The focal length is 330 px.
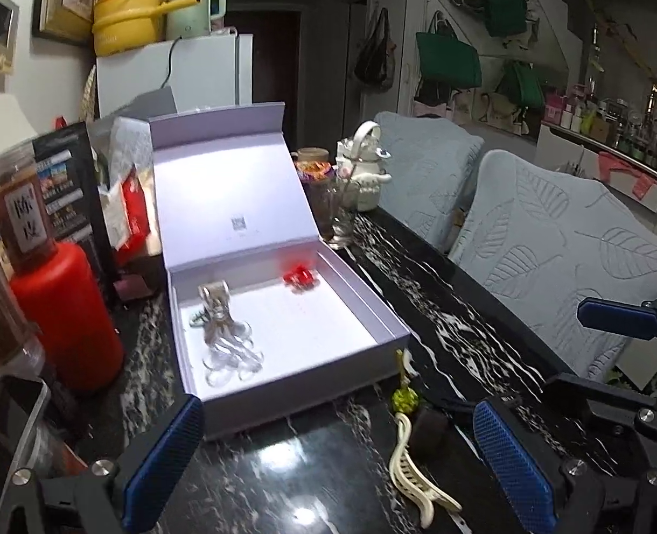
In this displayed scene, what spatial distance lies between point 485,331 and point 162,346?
0.419m

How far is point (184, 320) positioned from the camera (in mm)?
395

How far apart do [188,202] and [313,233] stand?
188 millimetres

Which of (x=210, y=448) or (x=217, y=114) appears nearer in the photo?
(x=210, y=448)

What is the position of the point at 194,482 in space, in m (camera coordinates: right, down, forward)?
(-0.118, 0.182, 0.224)

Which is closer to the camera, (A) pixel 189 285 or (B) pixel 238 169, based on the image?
(A) pixel 189 285

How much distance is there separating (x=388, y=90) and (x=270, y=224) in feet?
6.539

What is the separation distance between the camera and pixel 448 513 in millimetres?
206

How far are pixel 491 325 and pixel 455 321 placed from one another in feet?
0.182

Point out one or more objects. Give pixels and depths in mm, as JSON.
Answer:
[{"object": "red canister", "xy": [66, 319], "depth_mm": 242}, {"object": "open lilac gift box", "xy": [381, 351], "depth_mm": 310}, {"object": "red hair clip", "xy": [298, 277], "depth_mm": 462}, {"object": "green beaded hairpin", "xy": [404, 394], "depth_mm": 288}, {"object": "metallic clip", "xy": [215, 300], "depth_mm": 327}]

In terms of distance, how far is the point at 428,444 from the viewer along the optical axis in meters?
0.236

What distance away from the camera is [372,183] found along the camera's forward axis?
0.660 meters

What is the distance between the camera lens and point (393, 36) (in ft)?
5.903

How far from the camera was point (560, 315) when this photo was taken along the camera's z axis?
17.78 inches

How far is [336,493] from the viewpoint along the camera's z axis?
226 mm

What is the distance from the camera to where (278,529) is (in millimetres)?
196

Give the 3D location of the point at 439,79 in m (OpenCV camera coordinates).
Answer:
(0.653, -1.156, 1.695)
